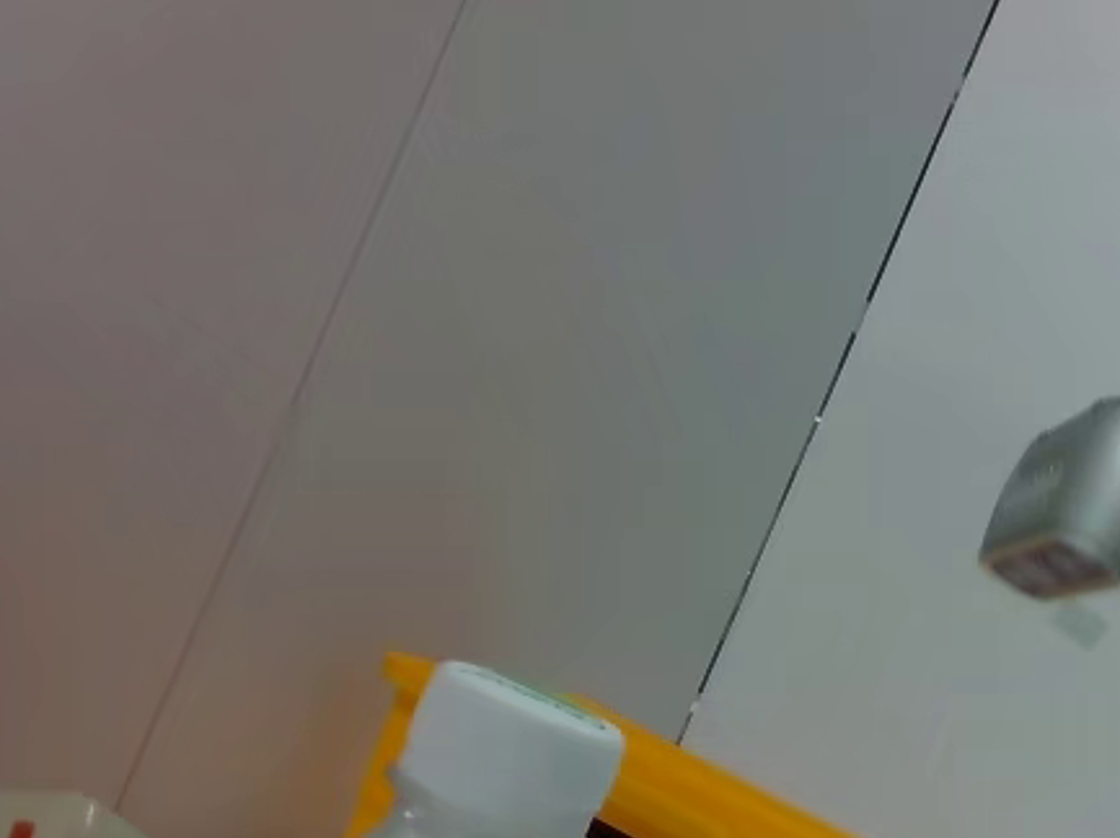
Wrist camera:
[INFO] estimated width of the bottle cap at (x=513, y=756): 0.8 inches
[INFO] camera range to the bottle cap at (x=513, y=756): 8.8 inches
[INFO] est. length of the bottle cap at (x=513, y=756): 1.2 inches
